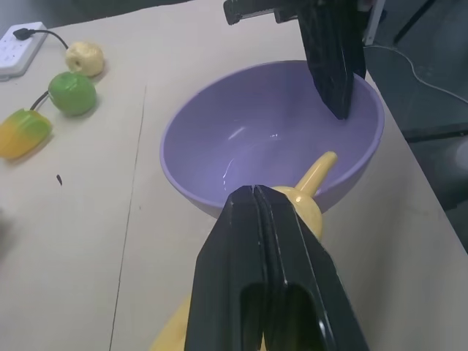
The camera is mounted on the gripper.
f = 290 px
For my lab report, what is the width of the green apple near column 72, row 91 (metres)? 0.067
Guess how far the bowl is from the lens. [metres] 0.245
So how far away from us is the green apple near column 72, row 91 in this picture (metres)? 0.455
